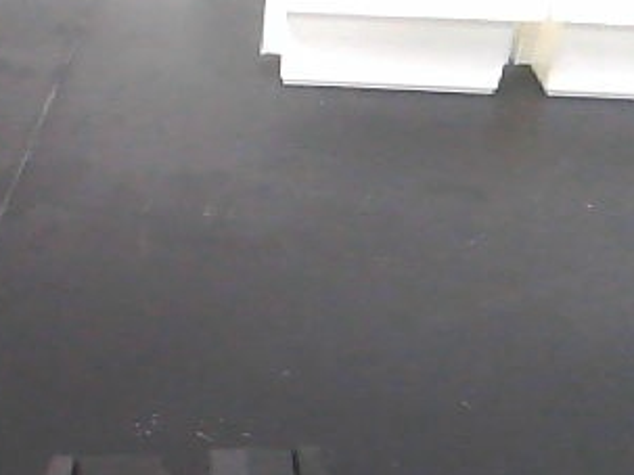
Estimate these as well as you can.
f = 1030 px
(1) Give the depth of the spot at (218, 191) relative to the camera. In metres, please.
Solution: approximately 0.50 metres
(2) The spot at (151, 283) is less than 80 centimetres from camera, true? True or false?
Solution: true
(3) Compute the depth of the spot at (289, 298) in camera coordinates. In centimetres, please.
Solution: approximately 42 centimetres
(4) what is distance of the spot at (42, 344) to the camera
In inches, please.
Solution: approximately 15 inches
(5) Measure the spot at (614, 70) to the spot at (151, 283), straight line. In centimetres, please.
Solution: approximately 34 centimetres
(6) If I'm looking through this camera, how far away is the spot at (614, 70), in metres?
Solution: approximately 0.63 metres
